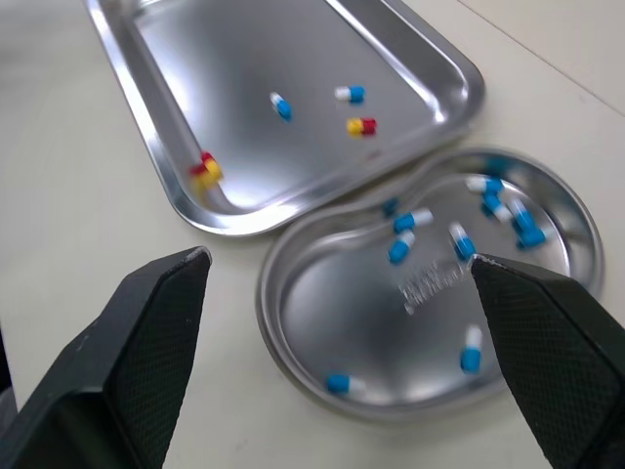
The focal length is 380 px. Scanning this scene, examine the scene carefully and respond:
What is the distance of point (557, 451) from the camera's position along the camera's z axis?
0.07m

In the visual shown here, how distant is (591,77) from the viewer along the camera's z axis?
27.1cm

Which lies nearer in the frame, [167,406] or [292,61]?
[167,406]

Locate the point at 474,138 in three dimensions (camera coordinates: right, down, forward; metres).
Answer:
(0.106, -0.065, 0.251)

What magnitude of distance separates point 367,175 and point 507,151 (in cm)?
8.0

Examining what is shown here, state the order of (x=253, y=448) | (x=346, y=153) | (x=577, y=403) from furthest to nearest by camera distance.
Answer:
(x=346, y=153), (x=253, y=448), (x=577, y=403)

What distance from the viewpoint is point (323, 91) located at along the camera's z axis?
0.28m

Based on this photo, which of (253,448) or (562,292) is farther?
(253,448)

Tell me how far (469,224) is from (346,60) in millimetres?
165

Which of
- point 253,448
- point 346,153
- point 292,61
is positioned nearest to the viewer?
point 253,448

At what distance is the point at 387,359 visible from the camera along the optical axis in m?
0.19

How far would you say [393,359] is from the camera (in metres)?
0.19

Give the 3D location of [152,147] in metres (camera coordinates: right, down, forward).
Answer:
(-0.102, -0.056, 0.240)

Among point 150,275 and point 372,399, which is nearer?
point 150,275

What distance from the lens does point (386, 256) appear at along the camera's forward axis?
215mm

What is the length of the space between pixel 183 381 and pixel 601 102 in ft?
1.03

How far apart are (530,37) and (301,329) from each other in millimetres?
286

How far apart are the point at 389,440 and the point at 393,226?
11.0 cm

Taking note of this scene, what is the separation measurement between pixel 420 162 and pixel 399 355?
0.384 feet

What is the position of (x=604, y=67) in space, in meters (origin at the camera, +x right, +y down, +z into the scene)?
(0.212, -0.123, 0.274)

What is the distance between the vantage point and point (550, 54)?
285mm

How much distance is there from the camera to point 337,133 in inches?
10.43

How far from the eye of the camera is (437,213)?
0.732 ft
